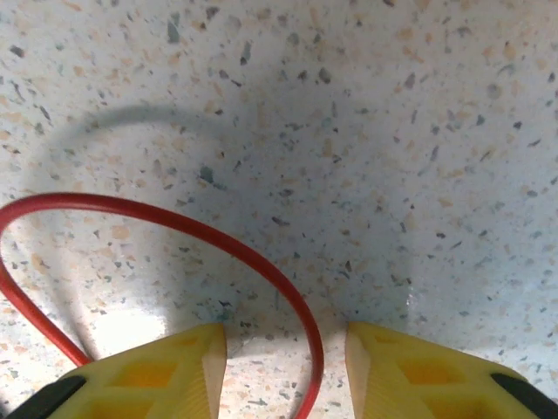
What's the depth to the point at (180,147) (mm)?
80
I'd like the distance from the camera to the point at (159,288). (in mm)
90
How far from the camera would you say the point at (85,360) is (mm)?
94
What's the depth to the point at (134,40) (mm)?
73
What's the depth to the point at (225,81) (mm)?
76
